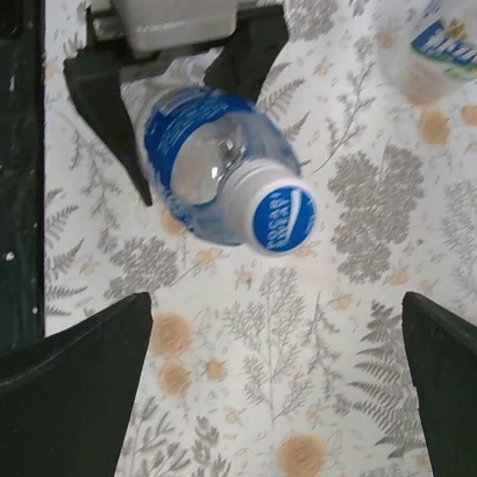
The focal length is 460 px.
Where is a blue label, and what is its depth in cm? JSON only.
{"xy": [285, 213], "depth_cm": 15.7}
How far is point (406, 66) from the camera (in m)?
0.38
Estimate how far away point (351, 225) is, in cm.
42.2
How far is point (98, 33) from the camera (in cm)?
20.5
